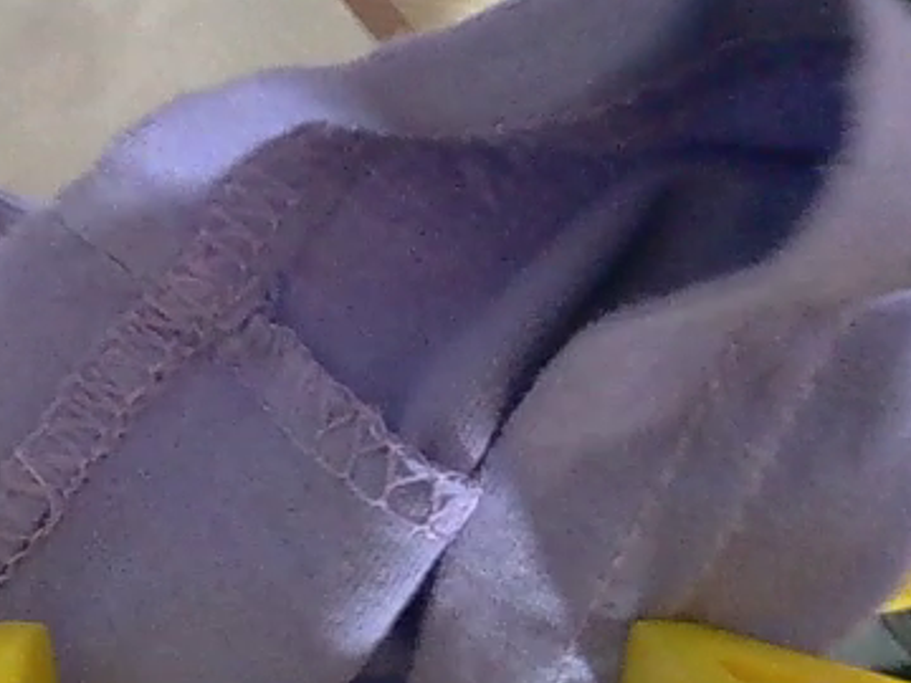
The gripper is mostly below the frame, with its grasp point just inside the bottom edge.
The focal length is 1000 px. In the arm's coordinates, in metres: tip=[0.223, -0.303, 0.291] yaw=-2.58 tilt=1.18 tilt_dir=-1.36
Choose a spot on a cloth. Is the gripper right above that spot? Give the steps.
Cloth: pixel (745, 398)
Spot straight below the gripper: (338, 675)
Offset right in the picture ≈ 0.004 m
Offset up in the picture ≈ 0.013 m
Picture right, in the arm's axes = (cos(yaw), sin(yaw)) = (cos(-2.58), sin(-2.58)) = (-0.846, -0.533)
Picture up, in the arm's axes = (-sin(yaw), cos(yaw)) = (0.533, -0.846)
Move = offset right · picture right + offset up · picture up = 0.004 · (-0.846, -0.533) + 0.013 · (0.533, -0.846) = (0.004, -0.013) m
New position = tip + move = (0.223, -0.303) + (0.004, -0.013) = (0.227, -0.316) m
Length of the move = √(0.004² + (-0.013)²) = 0.014 m
Lined up (within 0.02 m)? 0.014 < 0.02, so yes
